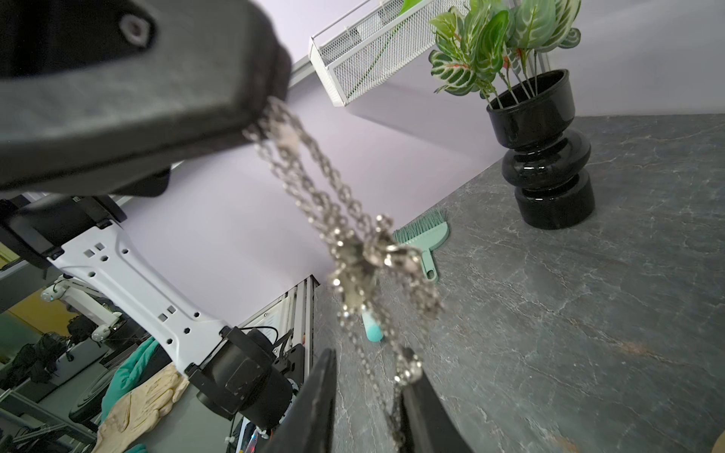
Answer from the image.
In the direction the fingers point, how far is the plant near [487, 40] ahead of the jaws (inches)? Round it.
Roughly 11 inches
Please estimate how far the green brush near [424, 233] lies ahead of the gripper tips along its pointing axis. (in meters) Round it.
Roughly 0.39 meters
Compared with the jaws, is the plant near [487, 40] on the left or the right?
Right
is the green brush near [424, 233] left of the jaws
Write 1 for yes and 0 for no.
0
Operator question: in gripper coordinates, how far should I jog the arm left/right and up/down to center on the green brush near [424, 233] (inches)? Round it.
Right by 5 inches, down by 6 inches
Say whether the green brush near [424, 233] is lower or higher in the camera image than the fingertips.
Higher
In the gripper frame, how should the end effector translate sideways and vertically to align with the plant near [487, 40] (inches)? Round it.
Right by 5 inches, up by 5 inches
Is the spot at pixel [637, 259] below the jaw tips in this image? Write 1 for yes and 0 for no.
0
